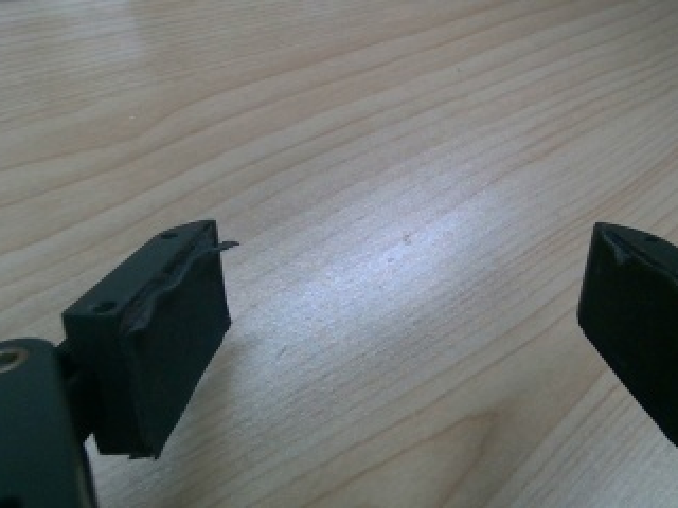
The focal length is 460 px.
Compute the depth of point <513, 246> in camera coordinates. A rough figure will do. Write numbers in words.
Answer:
One hundred forty-four millimetres.
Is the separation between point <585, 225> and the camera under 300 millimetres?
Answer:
Yes.
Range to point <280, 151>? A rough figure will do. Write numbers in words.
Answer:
One hundred forty-nine millimetres.
